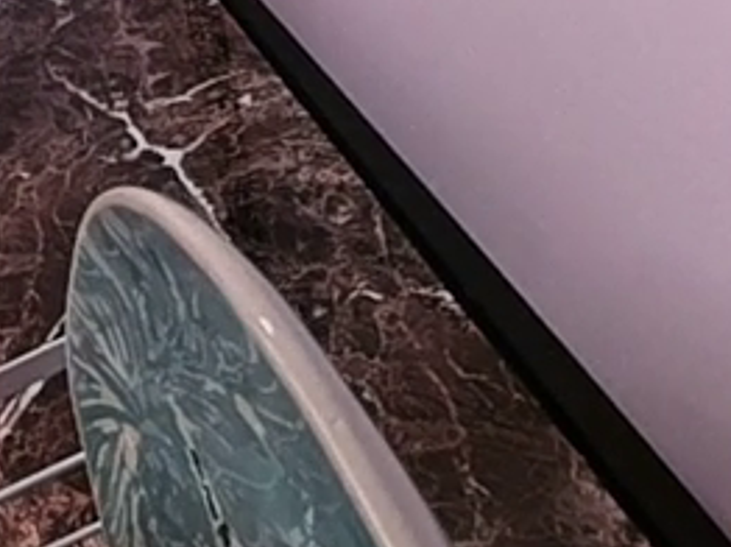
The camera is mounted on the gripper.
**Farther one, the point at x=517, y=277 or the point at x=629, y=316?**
the point at x=517, y=277

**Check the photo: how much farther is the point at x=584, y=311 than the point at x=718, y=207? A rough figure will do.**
0.11m

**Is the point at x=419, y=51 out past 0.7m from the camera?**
nope

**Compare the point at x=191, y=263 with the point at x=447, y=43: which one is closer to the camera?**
the point at x=191, y=263

